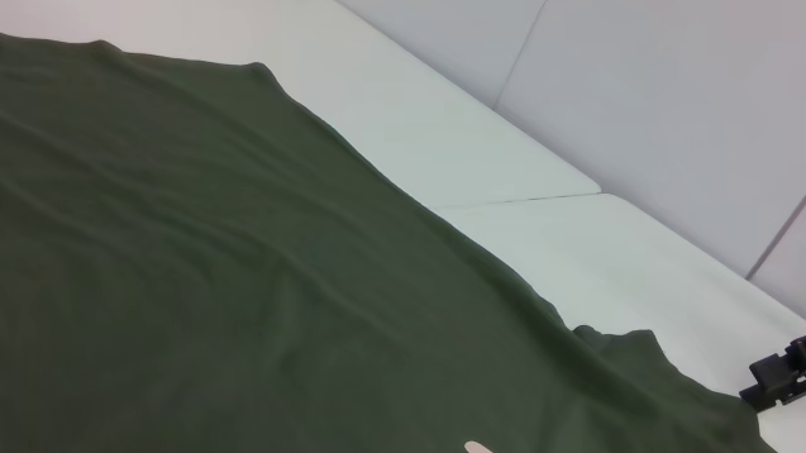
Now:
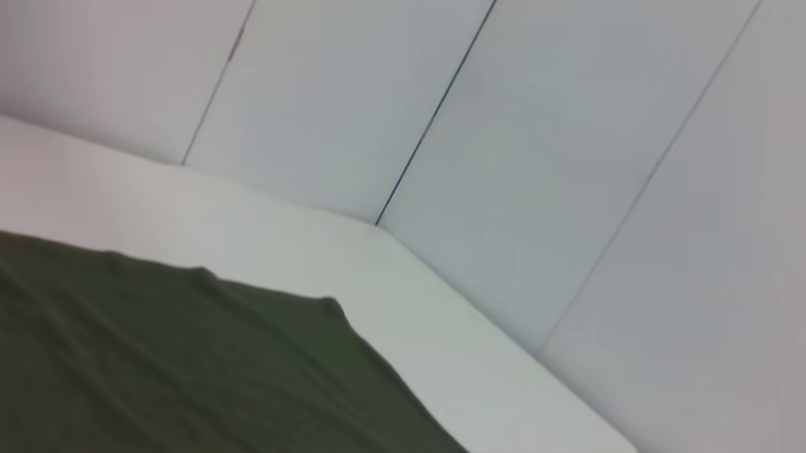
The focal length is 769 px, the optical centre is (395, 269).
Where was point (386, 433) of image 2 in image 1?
[333, 197]
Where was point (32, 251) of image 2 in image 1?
out of view
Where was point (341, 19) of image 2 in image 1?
out of view
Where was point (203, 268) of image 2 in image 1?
[102, 42]
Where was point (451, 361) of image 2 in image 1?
[400, 119]
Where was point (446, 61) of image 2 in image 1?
out of view
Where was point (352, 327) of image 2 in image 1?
[285, 91]
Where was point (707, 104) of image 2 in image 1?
out of view
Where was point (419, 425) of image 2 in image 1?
[369, 186]
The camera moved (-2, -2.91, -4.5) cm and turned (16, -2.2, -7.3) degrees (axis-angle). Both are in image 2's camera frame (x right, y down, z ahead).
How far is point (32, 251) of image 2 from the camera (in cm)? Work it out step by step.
Match in image 1: out of view, so can't triangulate
Depth by eye ≈ 59.7 cm
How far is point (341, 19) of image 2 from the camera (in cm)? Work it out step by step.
Match in image 1: out of view, so can't triangulate
Depth by eye ≈ 103.8 cm
